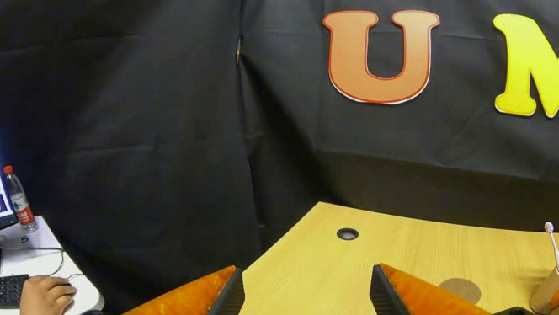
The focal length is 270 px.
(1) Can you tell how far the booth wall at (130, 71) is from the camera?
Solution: 55.1 centimeters
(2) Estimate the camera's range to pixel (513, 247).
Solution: 43.8 centimeters
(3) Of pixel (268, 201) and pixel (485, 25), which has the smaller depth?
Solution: pixel (485, 25)
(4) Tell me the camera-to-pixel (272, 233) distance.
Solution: 89.4 centimeters
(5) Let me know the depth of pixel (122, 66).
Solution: 53.6 centimeters
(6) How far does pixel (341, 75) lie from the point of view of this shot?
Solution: 65.0 centimeters
